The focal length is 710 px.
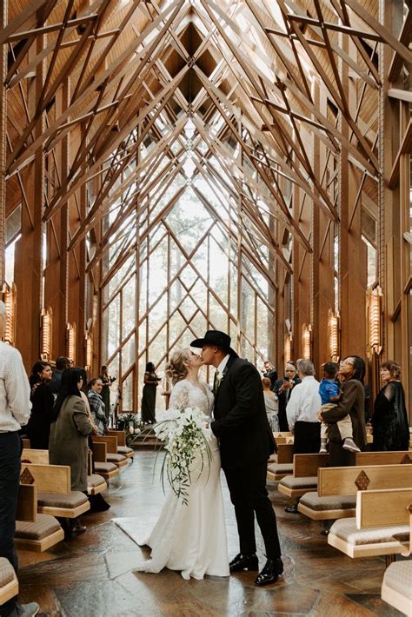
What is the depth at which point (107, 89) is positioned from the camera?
1517 cm

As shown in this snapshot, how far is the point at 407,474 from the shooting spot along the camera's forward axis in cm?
496

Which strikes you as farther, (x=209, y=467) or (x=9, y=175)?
(x=9, y=175)

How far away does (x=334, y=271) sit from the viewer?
13484 millimetres

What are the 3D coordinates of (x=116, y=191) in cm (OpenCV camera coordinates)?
(-200, -262, 1595)

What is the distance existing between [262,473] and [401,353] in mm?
5348

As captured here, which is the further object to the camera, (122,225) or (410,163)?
(122,225)

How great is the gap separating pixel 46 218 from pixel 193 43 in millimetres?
9384

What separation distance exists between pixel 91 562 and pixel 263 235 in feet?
47.7

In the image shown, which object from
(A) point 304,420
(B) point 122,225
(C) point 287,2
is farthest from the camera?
(B) point 122,225

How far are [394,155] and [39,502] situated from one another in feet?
23.0

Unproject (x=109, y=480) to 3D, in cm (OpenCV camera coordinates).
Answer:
(-124, 223, 920)

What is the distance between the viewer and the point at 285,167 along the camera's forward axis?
12883 millimetres

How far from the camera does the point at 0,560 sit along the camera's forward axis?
132 inches

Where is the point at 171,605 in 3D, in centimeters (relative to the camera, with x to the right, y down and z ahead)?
(-20, 172, 412)

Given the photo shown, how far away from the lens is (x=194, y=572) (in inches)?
184

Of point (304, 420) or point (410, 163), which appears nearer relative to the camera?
point (304, 420)

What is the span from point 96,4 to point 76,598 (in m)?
8.12

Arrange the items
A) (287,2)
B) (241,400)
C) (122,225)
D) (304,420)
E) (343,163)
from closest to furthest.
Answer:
(241,400)
(304,420)
(287,2)
(343,163)
(122,225)

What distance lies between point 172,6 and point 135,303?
10.5 metres

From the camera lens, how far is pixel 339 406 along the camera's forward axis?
581 centimetres

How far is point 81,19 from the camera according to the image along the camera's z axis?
31.1 feet

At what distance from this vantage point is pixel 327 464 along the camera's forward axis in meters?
6.27
